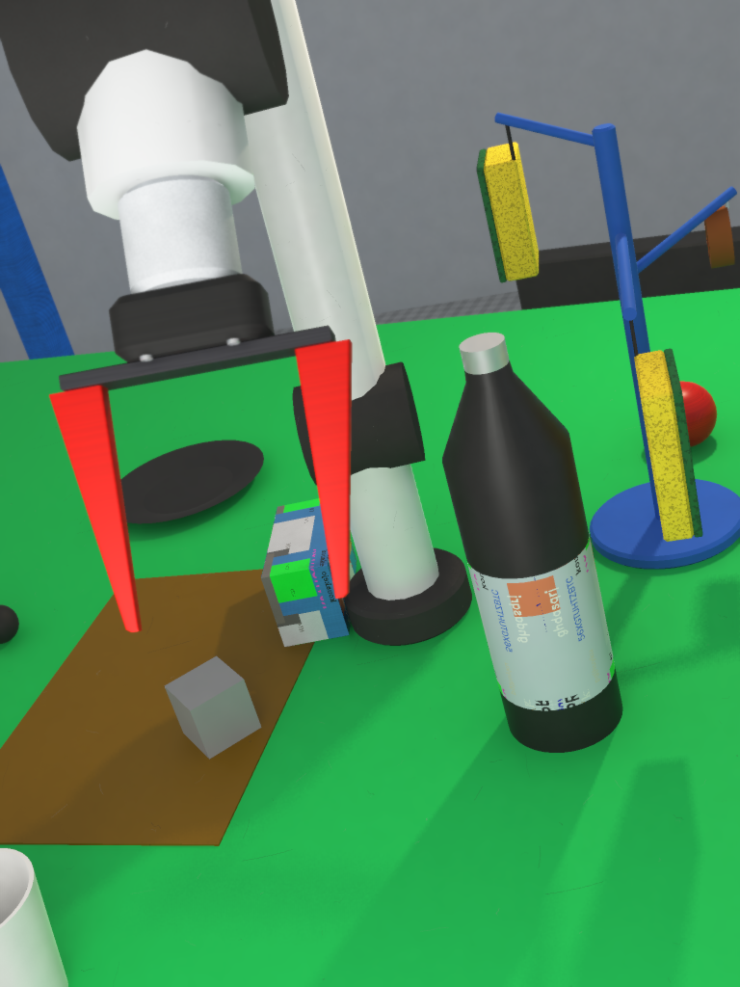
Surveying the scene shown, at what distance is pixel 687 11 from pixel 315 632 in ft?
11.212

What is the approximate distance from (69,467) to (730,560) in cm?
90.2

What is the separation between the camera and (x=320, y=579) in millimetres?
1080

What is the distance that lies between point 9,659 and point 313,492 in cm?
37.3

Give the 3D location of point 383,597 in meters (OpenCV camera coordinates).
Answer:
(0.011, 0.091, 1.082)

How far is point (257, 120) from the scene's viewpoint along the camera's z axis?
93.3cm

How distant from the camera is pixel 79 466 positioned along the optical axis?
47.6 centimetres

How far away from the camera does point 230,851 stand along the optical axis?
90.2cm

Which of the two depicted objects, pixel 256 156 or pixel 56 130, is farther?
pixel 256 156

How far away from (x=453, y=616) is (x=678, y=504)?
28.5 cm

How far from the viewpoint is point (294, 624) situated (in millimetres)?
1103

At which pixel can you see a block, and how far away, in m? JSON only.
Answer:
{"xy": [213, 706], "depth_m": 0.989}

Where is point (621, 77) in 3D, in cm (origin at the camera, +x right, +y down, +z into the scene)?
(82.4, -136.5, 405.1)

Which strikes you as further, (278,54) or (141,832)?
(141,832)

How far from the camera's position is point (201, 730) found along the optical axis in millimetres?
989

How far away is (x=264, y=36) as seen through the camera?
474 millimetres

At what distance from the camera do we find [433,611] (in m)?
1.060

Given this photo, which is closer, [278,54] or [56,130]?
[56,130]
